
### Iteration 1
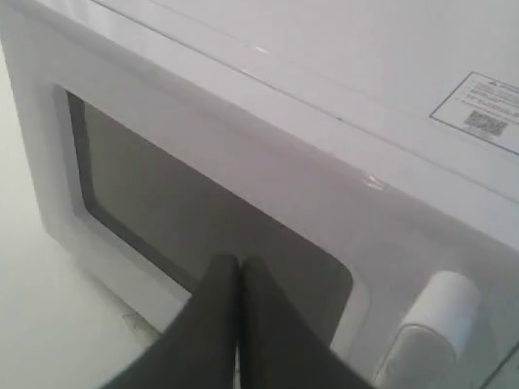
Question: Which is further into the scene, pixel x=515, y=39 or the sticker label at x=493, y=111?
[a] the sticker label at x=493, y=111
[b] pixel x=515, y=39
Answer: [b] pixel x=515, y=39


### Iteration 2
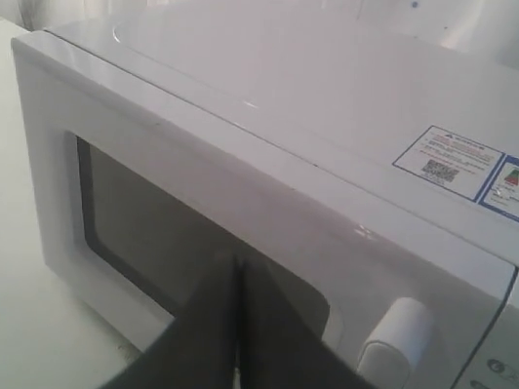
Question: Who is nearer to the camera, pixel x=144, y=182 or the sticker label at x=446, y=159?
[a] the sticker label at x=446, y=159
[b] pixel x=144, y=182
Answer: [a] the sticker label at x=446, y=159

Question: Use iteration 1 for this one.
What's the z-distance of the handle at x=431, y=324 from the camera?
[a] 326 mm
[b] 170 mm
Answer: [b] 170 mm

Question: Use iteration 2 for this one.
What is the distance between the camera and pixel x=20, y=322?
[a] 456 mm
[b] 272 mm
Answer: [a] 456 mm

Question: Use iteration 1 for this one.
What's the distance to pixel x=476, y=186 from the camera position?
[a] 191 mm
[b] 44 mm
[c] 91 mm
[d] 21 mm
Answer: [a] 191 mm

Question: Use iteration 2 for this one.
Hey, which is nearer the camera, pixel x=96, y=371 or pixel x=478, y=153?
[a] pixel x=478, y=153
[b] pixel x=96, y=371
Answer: [a] pixel x=478, y=153

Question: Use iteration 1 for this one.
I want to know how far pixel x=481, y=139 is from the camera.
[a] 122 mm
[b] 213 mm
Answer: [b] 213 mm

